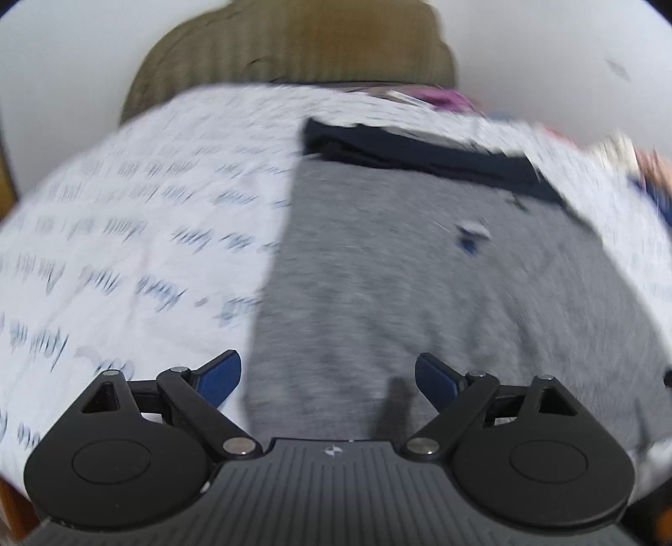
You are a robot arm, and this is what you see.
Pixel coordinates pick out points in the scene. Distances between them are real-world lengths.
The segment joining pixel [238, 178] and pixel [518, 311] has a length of 28.6 cm.
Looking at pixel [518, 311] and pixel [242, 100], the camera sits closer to pixel [518, 311].
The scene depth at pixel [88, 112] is 59.2 cm.
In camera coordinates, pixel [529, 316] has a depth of 18.9 cm.
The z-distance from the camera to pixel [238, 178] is 30.5 cm.
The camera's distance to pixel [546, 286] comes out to 21.5 cm.
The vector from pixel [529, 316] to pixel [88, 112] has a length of 106.3 cm.
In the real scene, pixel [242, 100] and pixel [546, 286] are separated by 68.2 cm, point to point.
